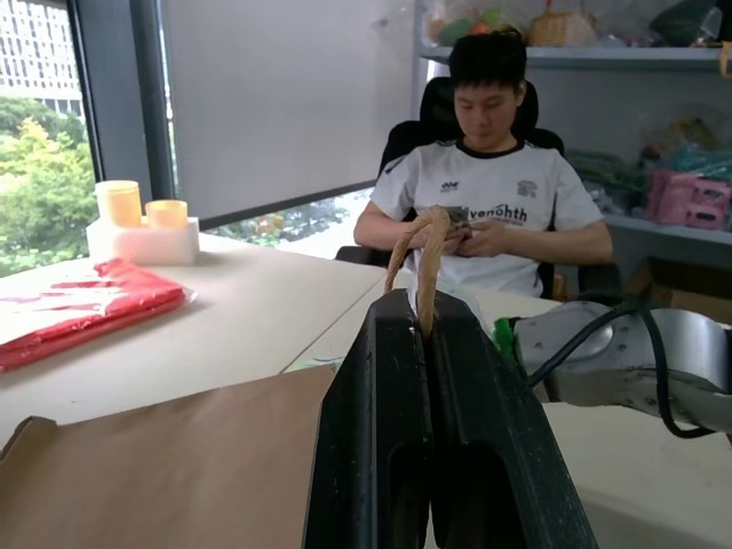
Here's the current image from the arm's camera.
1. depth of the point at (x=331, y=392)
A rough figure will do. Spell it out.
Seven centimetres.
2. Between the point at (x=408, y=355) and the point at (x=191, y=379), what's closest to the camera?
The point at (x=408, y=355).
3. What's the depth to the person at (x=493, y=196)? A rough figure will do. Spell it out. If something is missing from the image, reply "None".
One hundred six centimetres.
